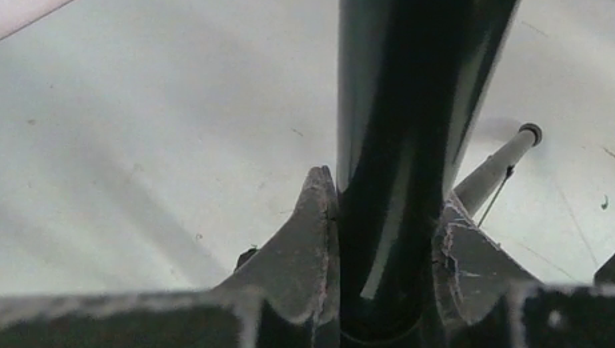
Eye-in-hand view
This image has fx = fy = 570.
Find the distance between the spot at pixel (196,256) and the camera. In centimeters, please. 40.1 centimeters.
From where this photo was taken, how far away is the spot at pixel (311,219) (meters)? 0.108 meters.
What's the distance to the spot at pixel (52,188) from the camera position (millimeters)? 430 millimeters.
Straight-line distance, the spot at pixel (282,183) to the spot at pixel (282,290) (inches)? 13.7 inches.
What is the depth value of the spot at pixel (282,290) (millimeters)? 79 millimeters.
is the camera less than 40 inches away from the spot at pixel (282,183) Yes.
